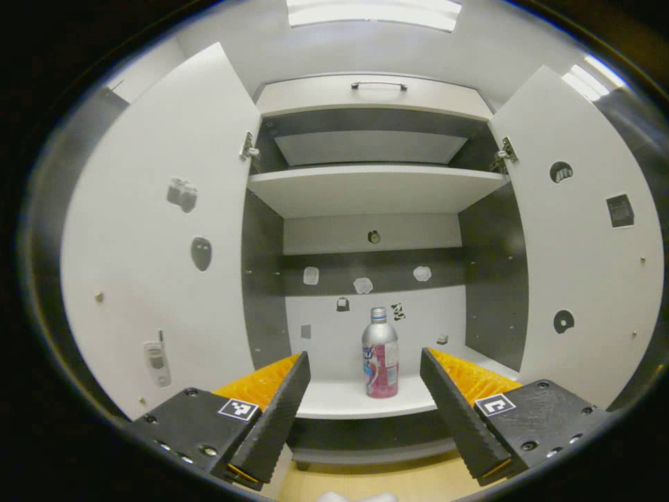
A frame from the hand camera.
Input: What is the distance between the spot at pixel column 439, row 178 and the spot at pixel column 234, row 245, measured point to point (mm)?
Output: 347mm
Input: How far from the camera would you say the spot at pixel column 234, row 245 is (mm)?
Output: 283mm
Input: Distance of the spot at pixel column 439, row 178 from the lens (mm)?
Output: 336mm
